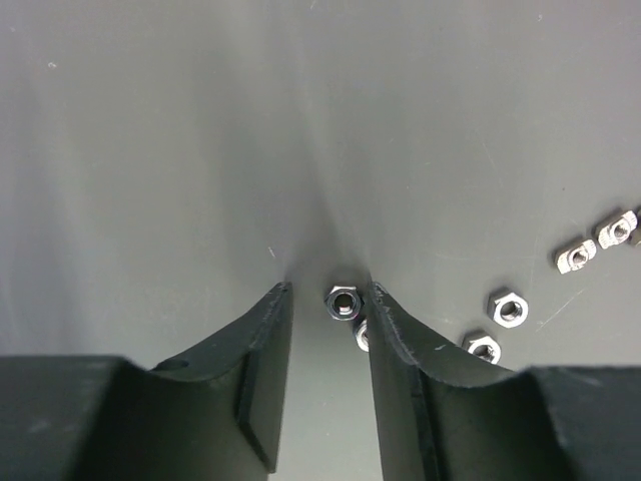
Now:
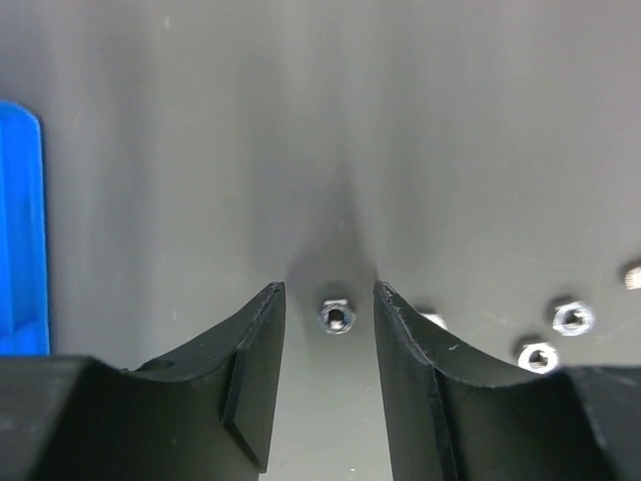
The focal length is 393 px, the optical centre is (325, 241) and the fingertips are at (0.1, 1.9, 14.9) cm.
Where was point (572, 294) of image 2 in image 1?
[508, 285]
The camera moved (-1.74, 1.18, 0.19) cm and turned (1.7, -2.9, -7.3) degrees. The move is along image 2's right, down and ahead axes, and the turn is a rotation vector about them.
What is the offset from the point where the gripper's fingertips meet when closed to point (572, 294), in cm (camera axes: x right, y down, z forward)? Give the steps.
Same point in image 1: (508, 285)
Lens distortion: small
Corrected for the turn = (508, 285) rotated by (-1.7, 2.9, 7.3) degrees = (526, 323)
Parallax in x = 526 − 572 = -46 px
Pixels from centre = 526 − 325 = 201 px
Depth = (focal length × move right − pixels from centre × move ahead) / parallax = (393 × (-1.74) − 201 × 0.19) / (-46) = (-683.82 − 38.19) / (-46) = -722.01 / (-46) = 15.7 cm
Right of the camera = (x − centre x) × depth / focal length = (572 − 325) × 15.7 / 393 = 9.9 cm
Down from the camera = (y − centre y) × depth / focal length = (294 − 241) × 15.7 / 393 = 2.1 cm
Offset = (right, down, depth) − fingertips = (9.9, 2.1, 15.7) − (0.1, 1.9, 14.9) = (9.8, 0.2, 0.8) cm
Would closing now pinch that exact spot? no
